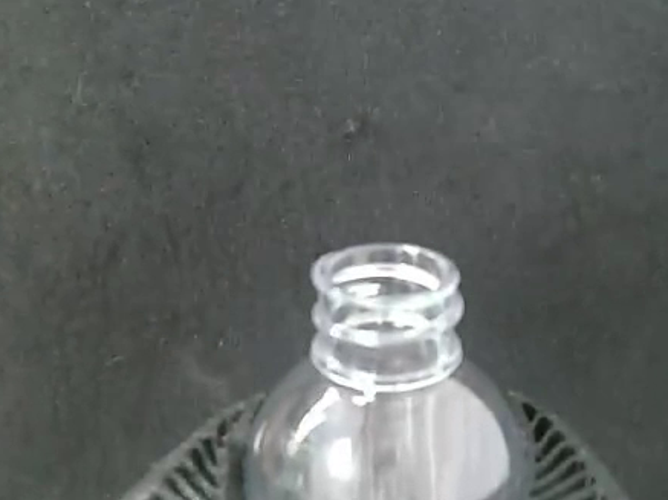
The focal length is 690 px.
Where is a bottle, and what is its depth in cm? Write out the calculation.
Position in the image: (384, 471)
Edges: (246, 474), (518, 474)
Apparent span = 518 - 246 = 272 px
True span ≈ 4.3 cm
Depth = focal length × true span / apparent span = 690 × 4.3 / 272 = 10.9 cm
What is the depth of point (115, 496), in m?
0.227
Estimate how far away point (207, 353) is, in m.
0.232
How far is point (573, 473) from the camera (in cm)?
10.7
